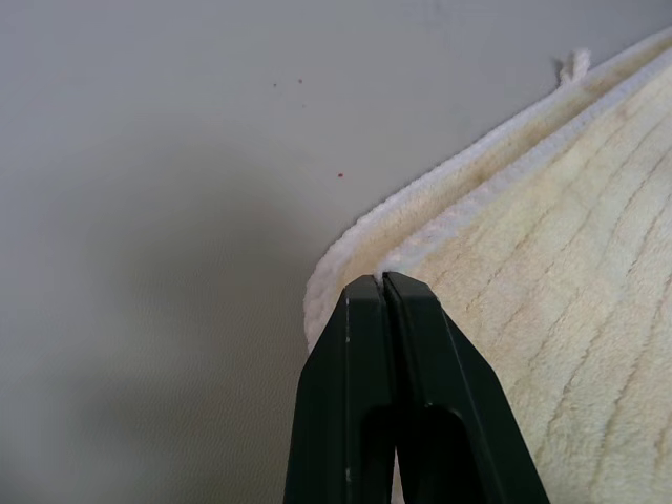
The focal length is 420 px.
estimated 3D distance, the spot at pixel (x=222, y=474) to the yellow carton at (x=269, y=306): yellow carton not visible
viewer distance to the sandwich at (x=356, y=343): sandwich not found
